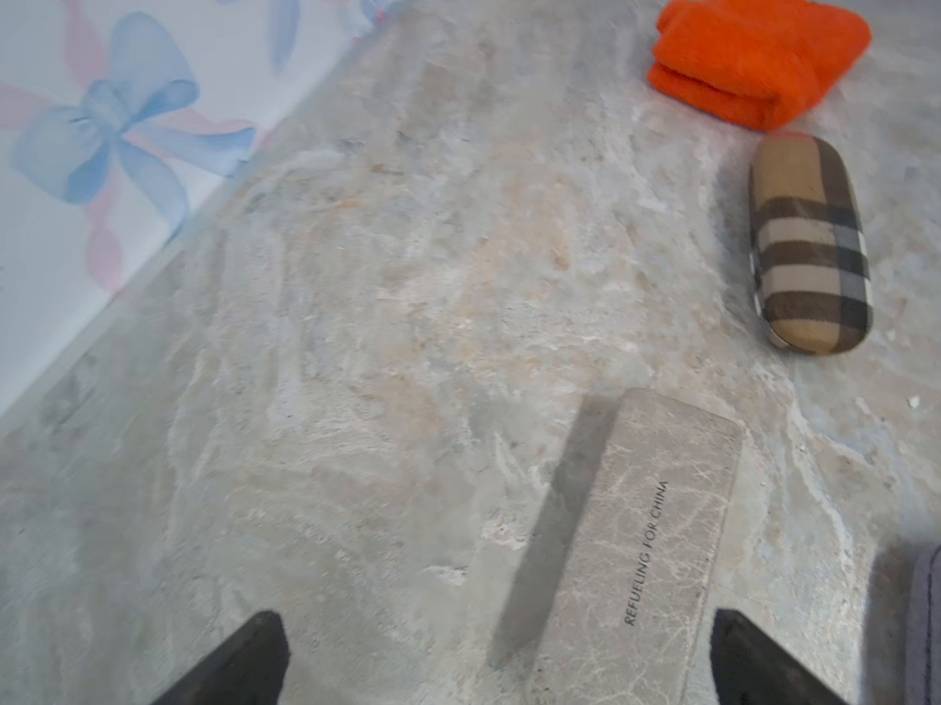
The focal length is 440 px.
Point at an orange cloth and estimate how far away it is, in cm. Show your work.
Position in the image: (753, 51)
Edges: (661, 14), (833, 84)
Apparent size = sqrt((833 - 661)^2 + (84 - 14)^2) = 186 px
Physical size ≈ 14.9 cm
Depth = focal length * physical size / apparent size = 440 * 14.9 / 186 = 35.2 cm
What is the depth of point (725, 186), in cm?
34.1
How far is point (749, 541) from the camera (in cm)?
24.4
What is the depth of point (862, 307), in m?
0.258
